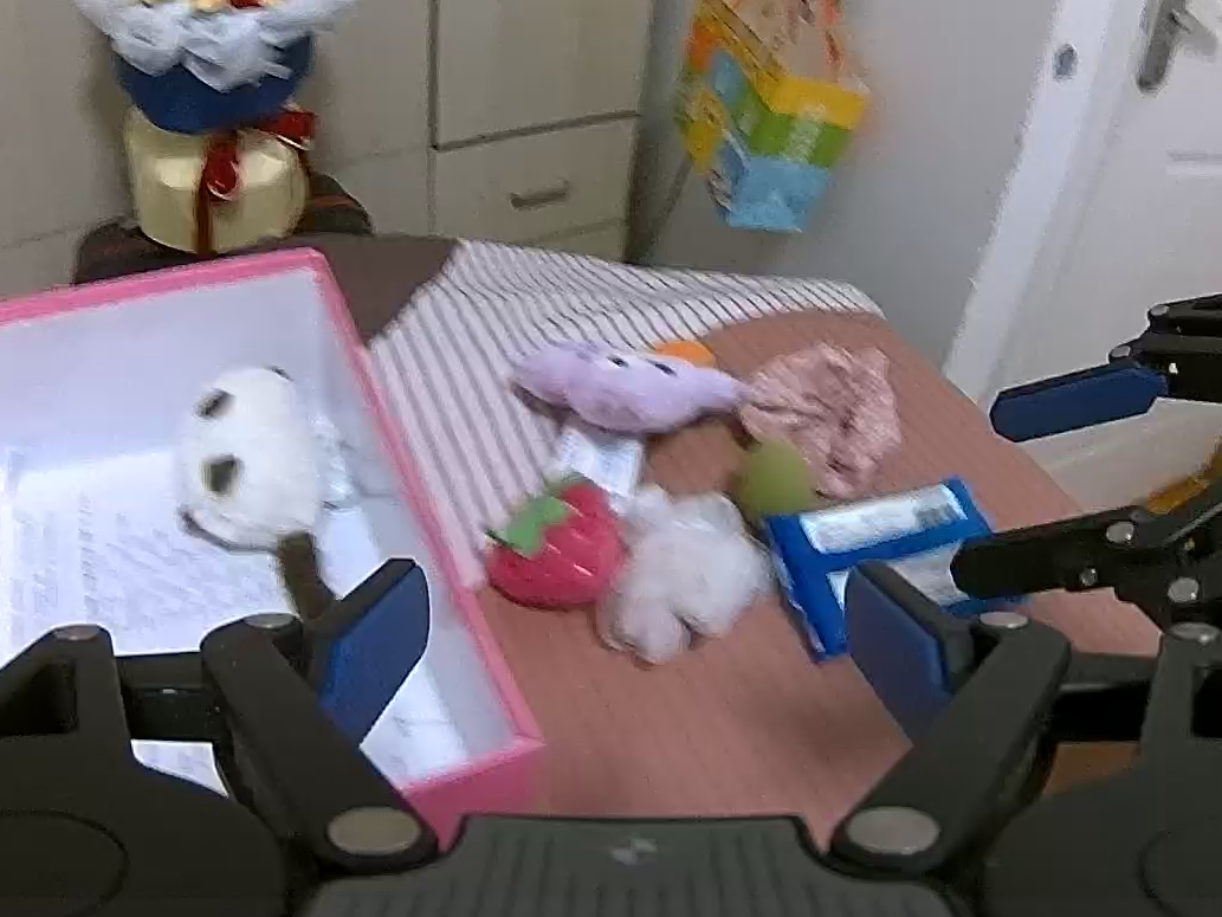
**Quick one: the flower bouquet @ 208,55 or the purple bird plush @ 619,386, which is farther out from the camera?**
the flower bouquet

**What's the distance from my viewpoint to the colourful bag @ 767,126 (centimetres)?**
92.0 cm

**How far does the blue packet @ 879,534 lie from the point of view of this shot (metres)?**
0.439 m

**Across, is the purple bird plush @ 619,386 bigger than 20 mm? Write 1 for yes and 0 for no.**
1

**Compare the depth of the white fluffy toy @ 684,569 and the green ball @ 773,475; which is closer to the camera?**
the white fluffy toy

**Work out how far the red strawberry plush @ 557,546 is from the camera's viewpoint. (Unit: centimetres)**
38.7 cm

